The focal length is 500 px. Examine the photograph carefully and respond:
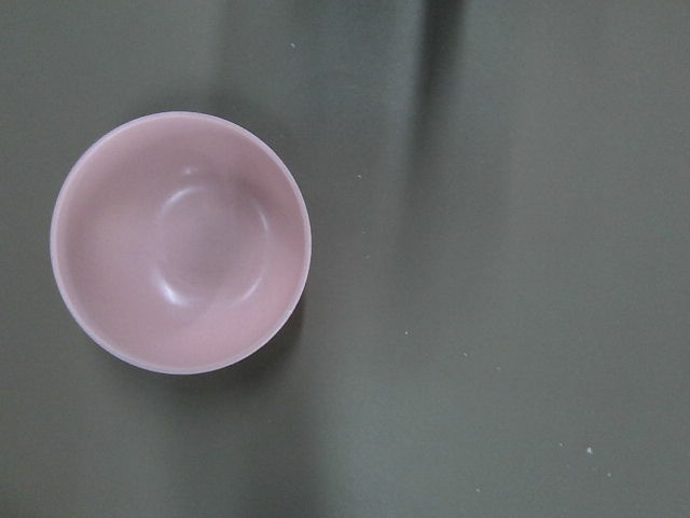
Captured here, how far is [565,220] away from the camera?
0.315m

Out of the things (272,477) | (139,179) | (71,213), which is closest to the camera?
(71,213)

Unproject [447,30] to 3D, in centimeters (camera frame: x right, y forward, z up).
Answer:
(6.4, 31.4, 14.3)

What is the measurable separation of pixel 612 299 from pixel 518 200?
8.7 cm

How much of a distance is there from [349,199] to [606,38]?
7.54 inches

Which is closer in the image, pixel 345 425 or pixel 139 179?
pixel 139 179

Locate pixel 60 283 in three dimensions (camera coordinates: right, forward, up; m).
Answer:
(-0.150, 0.262, -0.014)

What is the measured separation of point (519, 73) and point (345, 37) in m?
0.112

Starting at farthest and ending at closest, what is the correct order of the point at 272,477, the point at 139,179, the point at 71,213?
1. the point at 272,477
2. the point at 139,179
3. the point at 71,213

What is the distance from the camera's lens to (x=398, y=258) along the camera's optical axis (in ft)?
1.032

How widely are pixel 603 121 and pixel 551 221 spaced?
0.234 feet

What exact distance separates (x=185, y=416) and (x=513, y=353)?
210mm

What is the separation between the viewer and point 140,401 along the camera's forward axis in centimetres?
31.4

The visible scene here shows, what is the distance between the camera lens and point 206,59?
1.030 feet

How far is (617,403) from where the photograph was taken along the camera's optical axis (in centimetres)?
31.5

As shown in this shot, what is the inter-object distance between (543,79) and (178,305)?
26.9 cm

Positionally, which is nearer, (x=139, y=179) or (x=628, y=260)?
(x=139, y=179)

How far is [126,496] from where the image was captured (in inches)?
12.31

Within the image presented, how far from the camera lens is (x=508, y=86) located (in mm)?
314

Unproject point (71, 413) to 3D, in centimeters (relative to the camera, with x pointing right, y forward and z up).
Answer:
(-17.3, 31.3, -9.8)

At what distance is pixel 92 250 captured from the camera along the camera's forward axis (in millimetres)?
280

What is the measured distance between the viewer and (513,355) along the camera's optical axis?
0.314m

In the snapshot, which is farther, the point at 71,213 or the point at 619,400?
the point at 619,400
